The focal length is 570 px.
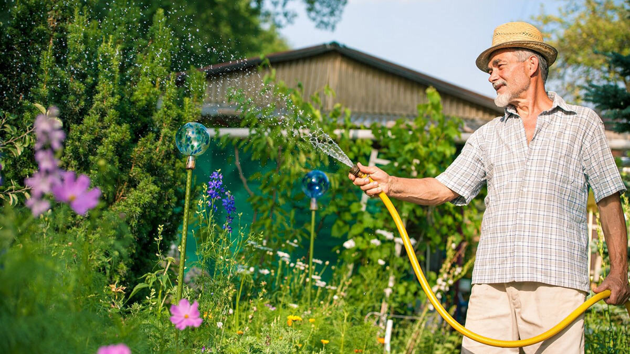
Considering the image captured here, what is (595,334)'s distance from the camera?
137 inches

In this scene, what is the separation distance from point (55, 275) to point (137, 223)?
1.92 meters

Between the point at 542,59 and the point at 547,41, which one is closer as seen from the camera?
the point at 542,59

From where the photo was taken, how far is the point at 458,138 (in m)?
5.55

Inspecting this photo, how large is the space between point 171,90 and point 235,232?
103cm

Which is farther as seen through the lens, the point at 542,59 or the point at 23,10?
the point at 23,10

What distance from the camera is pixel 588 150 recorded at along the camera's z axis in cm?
238

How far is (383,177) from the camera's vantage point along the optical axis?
2.61m

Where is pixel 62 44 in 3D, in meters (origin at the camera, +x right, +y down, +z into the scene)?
(-1.47, -0.77, 3.31)

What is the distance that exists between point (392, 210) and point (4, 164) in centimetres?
194

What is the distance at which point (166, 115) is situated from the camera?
11.3ft

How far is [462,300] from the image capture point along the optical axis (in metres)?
6.09

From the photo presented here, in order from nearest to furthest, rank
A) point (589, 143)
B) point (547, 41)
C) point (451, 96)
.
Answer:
point (589, 143) → point (451, 96) → point (547, 41)

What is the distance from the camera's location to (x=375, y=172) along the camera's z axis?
2.62 m

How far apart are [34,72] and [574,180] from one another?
2.77m

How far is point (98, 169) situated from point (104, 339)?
1773mm

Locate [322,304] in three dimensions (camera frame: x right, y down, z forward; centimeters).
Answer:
(5, 89, 394)

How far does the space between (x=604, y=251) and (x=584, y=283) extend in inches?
107

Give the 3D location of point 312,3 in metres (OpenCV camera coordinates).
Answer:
(-0.10, -5.88, 19.33)

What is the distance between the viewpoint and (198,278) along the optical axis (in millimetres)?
2520

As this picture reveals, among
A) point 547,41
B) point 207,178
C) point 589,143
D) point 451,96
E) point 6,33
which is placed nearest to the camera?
point 589,143

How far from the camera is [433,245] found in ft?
17.3
